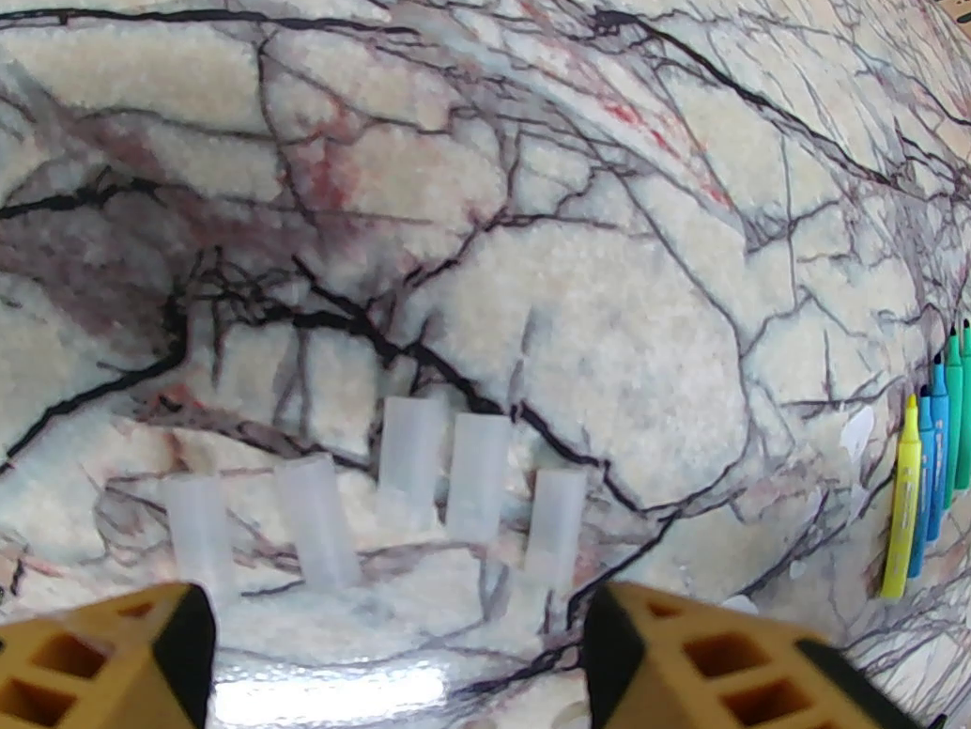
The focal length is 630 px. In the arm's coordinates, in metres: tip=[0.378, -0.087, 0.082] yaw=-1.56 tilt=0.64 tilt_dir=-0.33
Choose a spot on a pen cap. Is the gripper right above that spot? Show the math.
Pen cap: at (308, 491)
Going straight down, the gripper lands at: (302, 509)
Error right in the image ≈ 0.002 m
Error up in the image ≈ 0.006 m
Image right, in the arm's axes = (cos(yaw), sin(yaw)) = (cos(-1.56), sin(-1.56)) = (0.011, -1.000)
Image up, in the arm's axes = (-sin(yaw), cos(yaw)) = (1.000, 0.011)
Move = error right * image right + error up * image up = 0.002 * (0.011, -1.000) + 0.006 * (1.000, 0.011) = (0.006, -0.002) m
Target = tip + move = (0.378, -0.087) + (0.006, -0.002) = (0.384, -0.089) m
Length of the move = sqrt(0.006^2 + (-0.002)^2) = 0.006 m
Lined up (within 0.02 m)? 0.006 < 0.02, so yes
